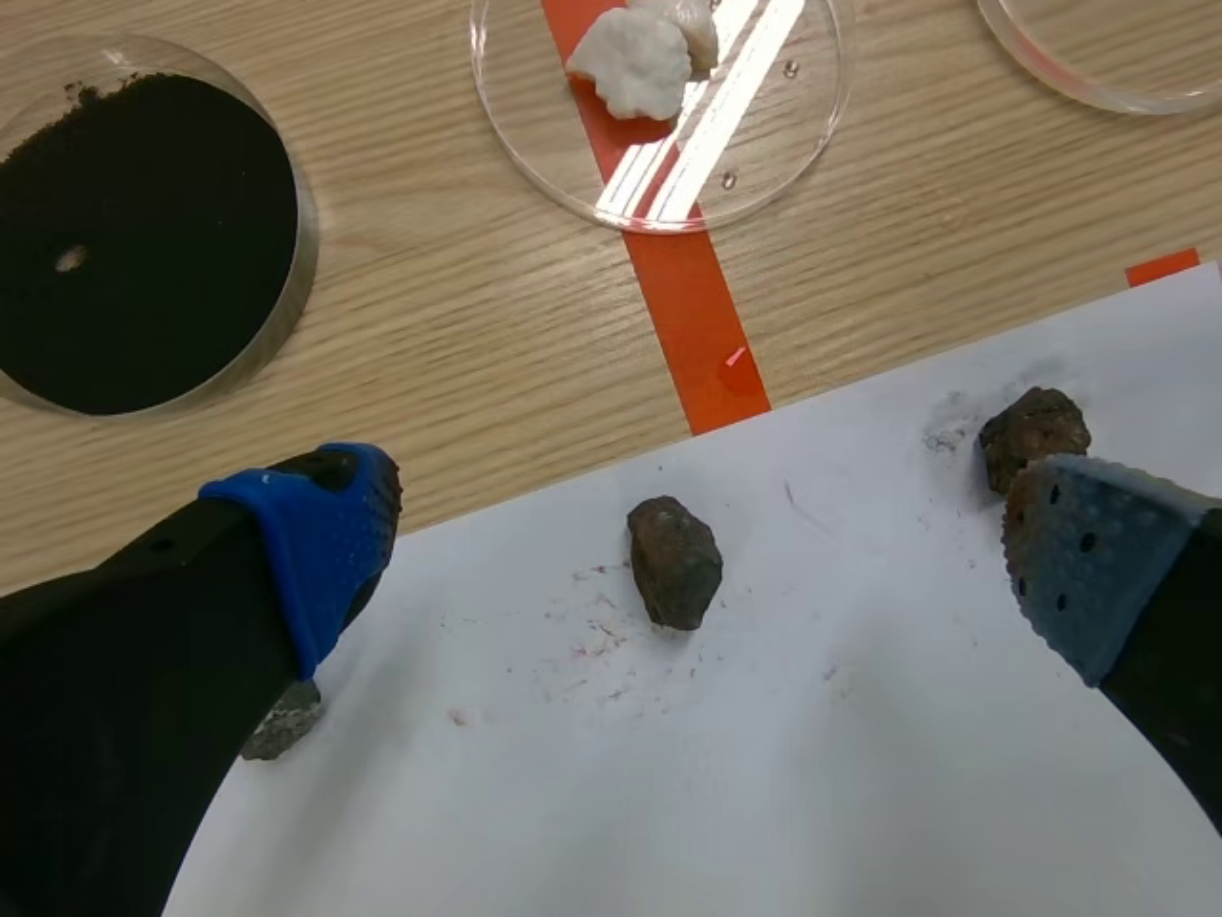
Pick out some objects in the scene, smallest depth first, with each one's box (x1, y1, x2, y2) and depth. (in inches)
dark gray rock: [241, 680, 323, 760], 6.2 in
brown rock: [628, 497, 724, 630], 6.3 in
brown rock: [980, 388, 1092, 495], 6.5 in
white rock: [567, 8, 691, 120], 6.8 in
white paper sheet: [168, 266, 1222, 917], 6.9 in
black powder: [0, 75, 298, 415], 7.0 in
orange tape strip: [542, 0, 771, 434], 7.2 in
orange tape strip: [1127, 248, 1201, 287], 7.4 in
clear petri dish: [470, 0, 853, 233], 7.4 in

